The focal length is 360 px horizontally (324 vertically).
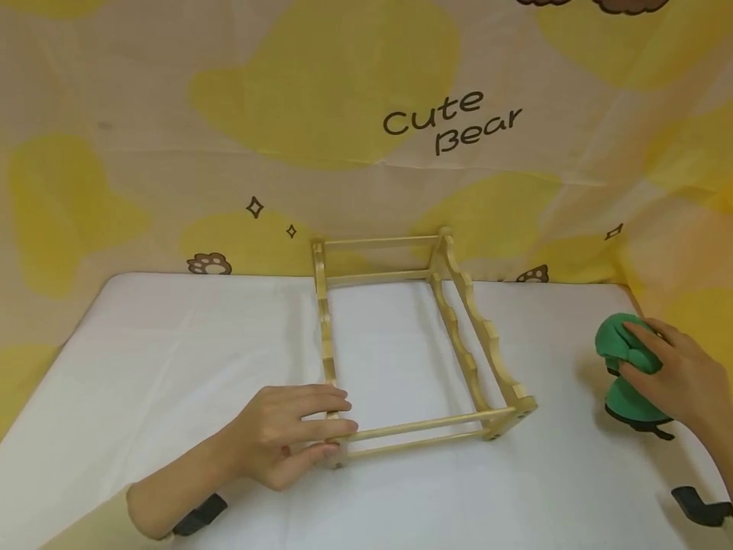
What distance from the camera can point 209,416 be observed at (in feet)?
1.687

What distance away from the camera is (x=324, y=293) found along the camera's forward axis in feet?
1.665

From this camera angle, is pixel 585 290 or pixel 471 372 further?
pixel 585 290

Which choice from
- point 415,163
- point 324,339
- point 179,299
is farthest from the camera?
point 179,299

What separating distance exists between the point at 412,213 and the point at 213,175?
30.2 centimetres

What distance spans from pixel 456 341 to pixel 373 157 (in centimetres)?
34.6

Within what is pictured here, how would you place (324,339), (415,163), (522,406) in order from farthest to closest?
(415,163), (324,339), (522,406)

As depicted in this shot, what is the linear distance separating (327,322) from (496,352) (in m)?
0.228

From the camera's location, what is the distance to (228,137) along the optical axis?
18.70 inches

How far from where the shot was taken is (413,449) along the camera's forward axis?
47.8 centimetres

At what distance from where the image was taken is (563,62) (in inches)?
16.22

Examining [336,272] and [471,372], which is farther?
[336,272]

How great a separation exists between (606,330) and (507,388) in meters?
0.182

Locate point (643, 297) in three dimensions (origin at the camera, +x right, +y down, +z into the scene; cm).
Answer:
(52.1, 4.6, 63.8)

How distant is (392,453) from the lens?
0.472 metres

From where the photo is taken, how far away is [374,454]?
1.543ft

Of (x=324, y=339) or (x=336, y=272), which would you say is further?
(x=336, y=272)

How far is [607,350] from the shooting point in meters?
0.465

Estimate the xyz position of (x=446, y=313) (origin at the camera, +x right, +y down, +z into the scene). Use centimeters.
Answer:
(14.3, 7.5, 63.2)

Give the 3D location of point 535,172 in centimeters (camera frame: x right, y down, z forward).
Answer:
(24.9, -16.8, 51.3)

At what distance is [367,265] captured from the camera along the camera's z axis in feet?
2.315

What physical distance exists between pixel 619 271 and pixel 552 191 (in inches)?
12.74

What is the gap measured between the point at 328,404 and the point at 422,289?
1.185 feet
